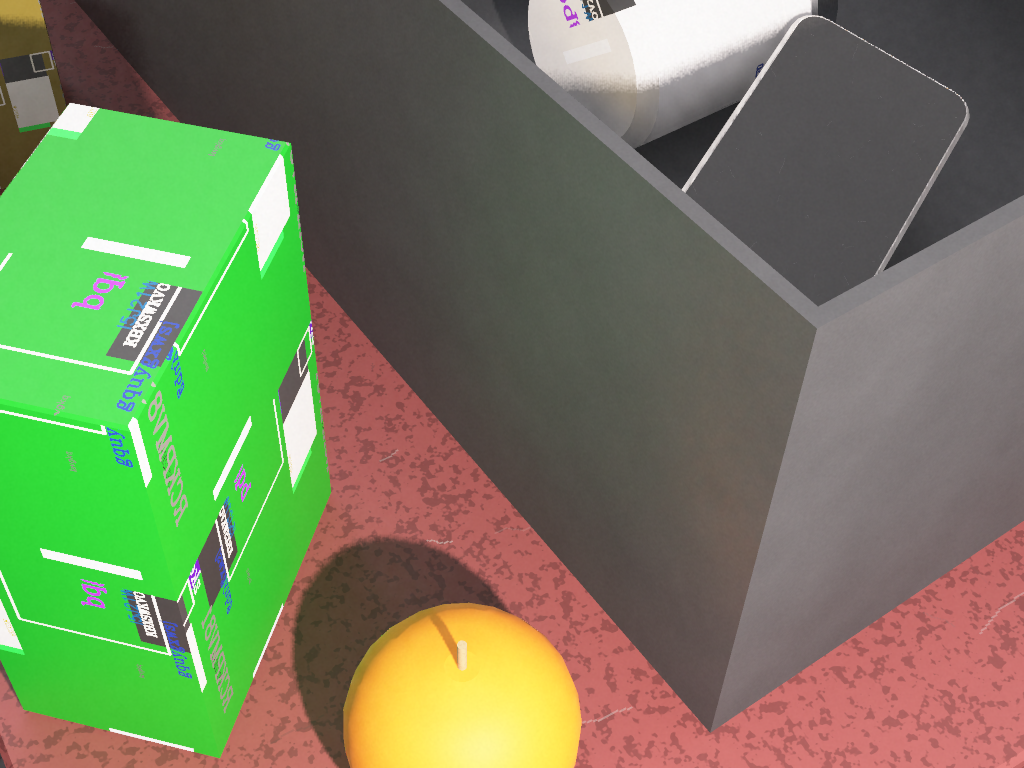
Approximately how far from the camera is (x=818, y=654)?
0.431 meters

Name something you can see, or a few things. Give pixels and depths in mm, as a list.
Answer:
- box (152,422): 310 mm

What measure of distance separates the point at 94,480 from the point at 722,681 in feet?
0.593

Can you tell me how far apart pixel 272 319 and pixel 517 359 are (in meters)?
0.078

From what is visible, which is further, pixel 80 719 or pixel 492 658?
pixel 80 719

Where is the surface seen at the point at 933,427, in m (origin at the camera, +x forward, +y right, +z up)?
(0.366, 0.108, -0.011)

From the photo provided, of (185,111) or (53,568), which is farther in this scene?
(185,111)

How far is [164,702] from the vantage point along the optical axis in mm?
390

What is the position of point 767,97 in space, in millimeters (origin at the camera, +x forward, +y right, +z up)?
(536, 95, 107)

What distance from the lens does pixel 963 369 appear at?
0.353 metres

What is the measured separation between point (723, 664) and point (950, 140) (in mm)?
248

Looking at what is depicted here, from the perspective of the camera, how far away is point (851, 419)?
0.331 m

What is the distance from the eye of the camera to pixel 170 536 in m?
0.334

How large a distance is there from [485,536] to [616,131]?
0.186 meters

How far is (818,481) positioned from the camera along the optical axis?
1.126 feet

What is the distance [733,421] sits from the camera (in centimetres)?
33.3

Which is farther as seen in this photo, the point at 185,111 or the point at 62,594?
the point at 185,111

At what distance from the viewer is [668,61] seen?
0.534 meters
